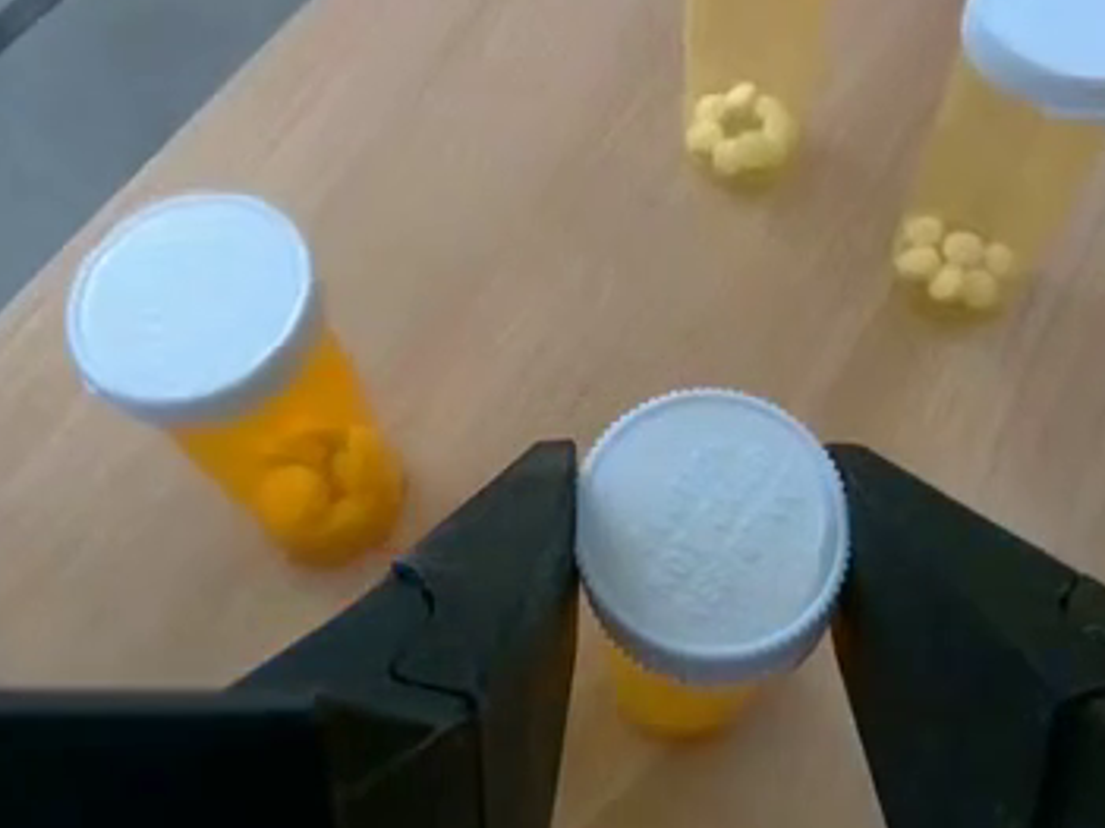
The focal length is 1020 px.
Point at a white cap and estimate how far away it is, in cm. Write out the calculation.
Location: (713, 514)
Opposite edges: (713, 391), (713, 681)
Apparent size = 681 - 391 = 290 px
True size: about 2.7 cm
Distance from the camera = focal length * true size / apparent size = 1020 * 2.7 / 290 = 9.5 cm
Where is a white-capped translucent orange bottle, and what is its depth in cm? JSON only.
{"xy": [209, 354], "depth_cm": 10.4}
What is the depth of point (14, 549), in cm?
15.5
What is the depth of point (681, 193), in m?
0.18
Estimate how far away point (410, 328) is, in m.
0.17
